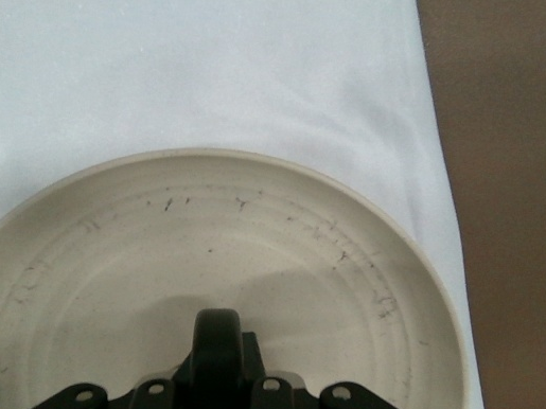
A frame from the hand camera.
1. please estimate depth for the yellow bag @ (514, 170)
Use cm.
Yellow bag not visible.
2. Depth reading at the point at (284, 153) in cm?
About 18.0 cm.
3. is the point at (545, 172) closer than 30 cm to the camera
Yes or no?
Yes.
